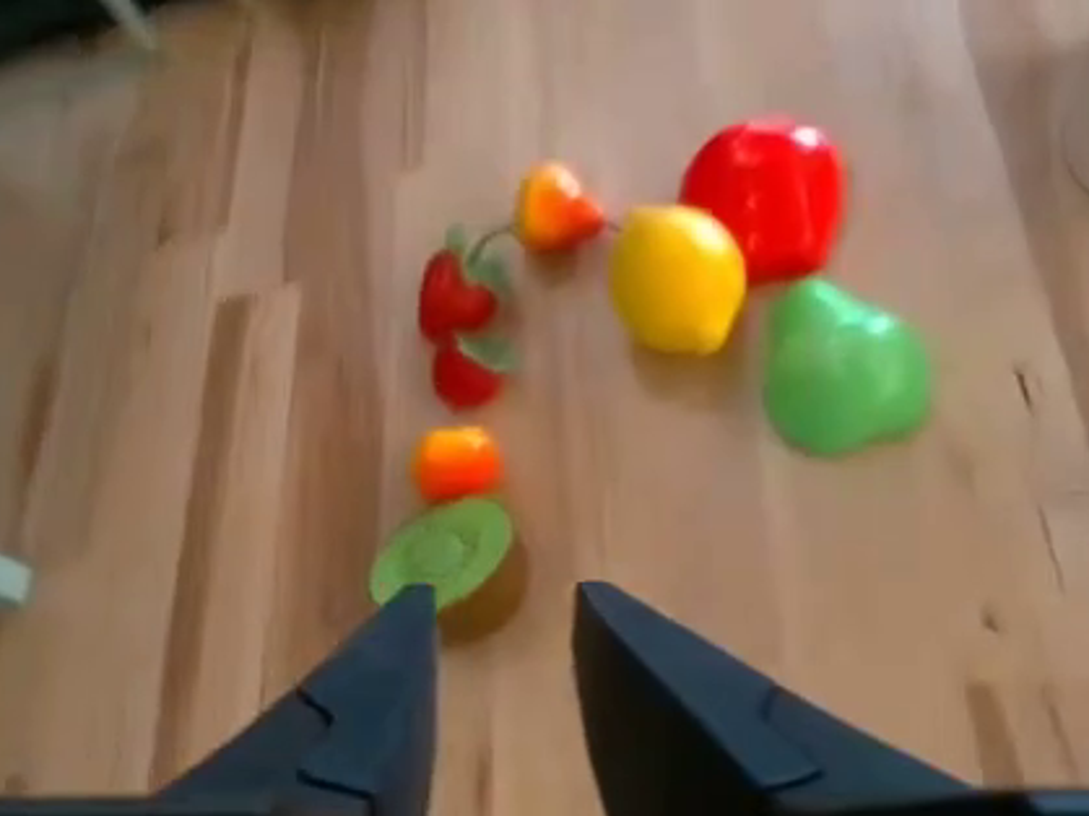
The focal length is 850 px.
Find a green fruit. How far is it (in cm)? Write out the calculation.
Pixel: (845, 393)
Opposite edges: (843, 452), (854, 296)
Span in the image = sqrt((854 - 843)^2 + (452 - 296)^2) = 156 px
Real span: about 4.9 cm
Depth = focal length * real span / span in the image = 850 * 4.9 / 156 = 26.7 cm
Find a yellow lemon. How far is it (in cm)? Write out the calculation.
Pixel: (677, 261)
Opposite edges: (677, 206), (677, 352)
Span in the image = 352 - 206 = 146 px
Real span: about 4.7 cm
Depth = focal length * real span / span in the image = 850 * 4.7 / 146 = 27.4 cm
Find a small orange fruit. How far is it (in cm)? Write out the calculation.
Pixel: (458, 456)
Opposite edges: (414, 470), (496, 455)
Span in the image = sqrt((496 - 414)^2 + (470 - 455)^2) = 83 px
Real span: about 2.8 cm
Depth = focal length * real span / span in the image = 850 * 2.8 / 83 = 28.7 cm
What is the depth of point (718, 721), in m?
0.069
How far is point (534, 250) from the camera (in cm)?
32.2
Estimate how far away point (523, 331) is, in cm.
32.2
